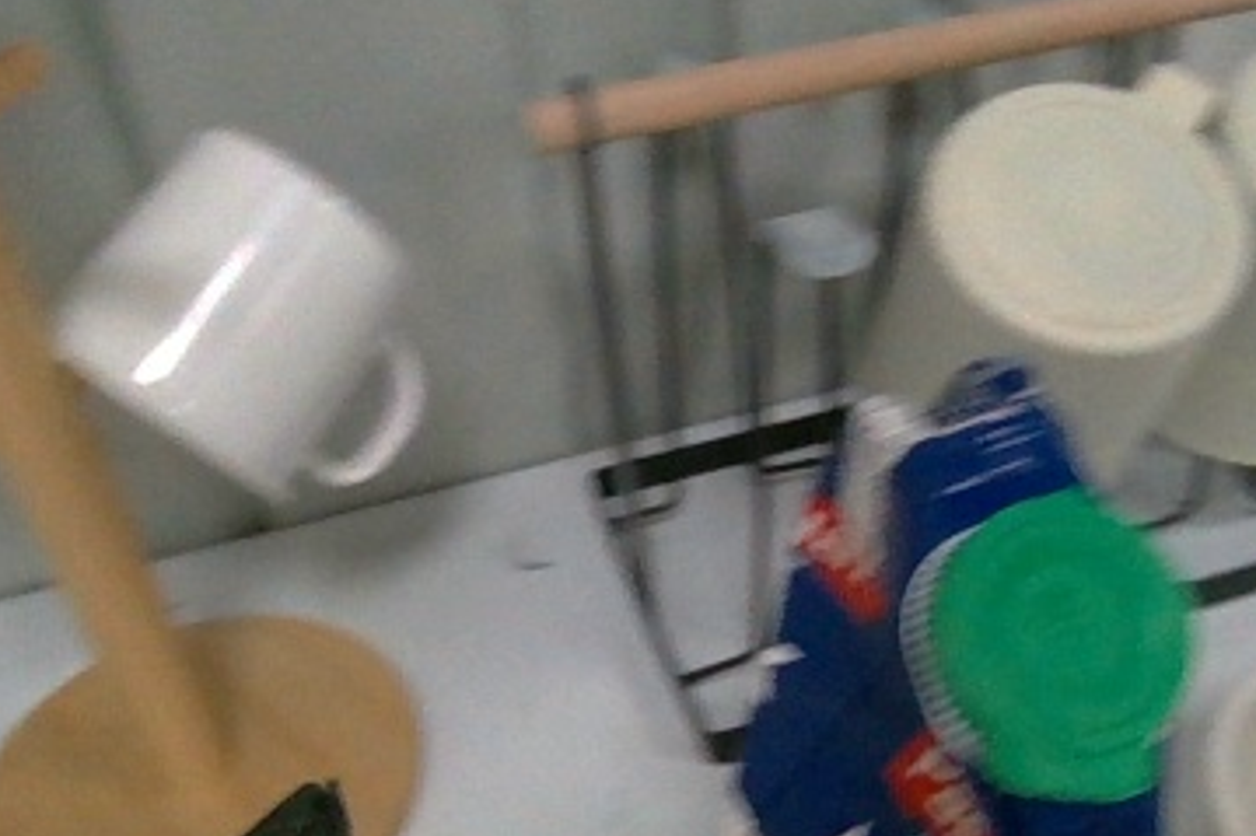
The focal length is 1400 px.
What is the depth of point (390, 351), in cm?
36.7
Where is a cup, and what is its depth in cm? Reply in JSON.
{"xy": [236, 316], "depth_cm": 30.9}
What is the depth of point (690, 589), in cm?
45.0
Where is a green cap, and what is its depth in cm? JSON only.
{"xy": [1058, 613], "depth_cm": 15.2}
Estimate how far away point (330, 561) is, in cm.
47.2
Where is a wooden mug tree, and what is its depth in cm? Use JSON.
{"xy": [194, 725], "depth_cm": 37.4}
